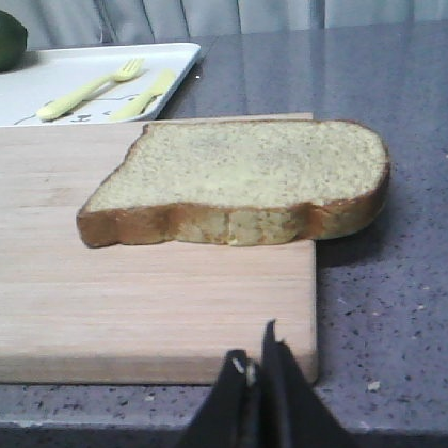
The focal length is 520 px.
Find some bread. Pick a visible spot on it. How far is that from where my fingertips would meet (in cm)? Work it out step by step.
Where the fingertips would meet: pixel (262, 387), depth ≈ 11.7 cm
Bread: pixel (243, 176), depth ≈ 25.9 cm
Forward = object depth - fingertip depth = 25.9 - 11.7 = 14.2 cm
Right of the fingertips ≈ -0.6 cm
Down from the fingertips ≈ -6.5 cm
Total distance = √(forward² + right² + down²) = √(14.2² + (-0.6)² + (-6.5)²) = 15.6 cm
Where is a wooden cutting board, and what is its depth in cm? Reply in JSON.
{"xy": [73, 277], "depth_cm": 22.7}
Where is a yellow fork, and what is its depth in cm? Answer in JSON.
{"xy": [88, 90], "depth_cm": 49.0}
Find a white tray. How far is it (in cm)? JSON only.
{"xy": [9, 86], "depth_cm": 55.6}
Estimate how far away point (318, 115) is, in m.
0.42
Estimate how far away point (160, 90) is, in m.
0.49
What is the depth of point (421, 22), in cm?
68.0
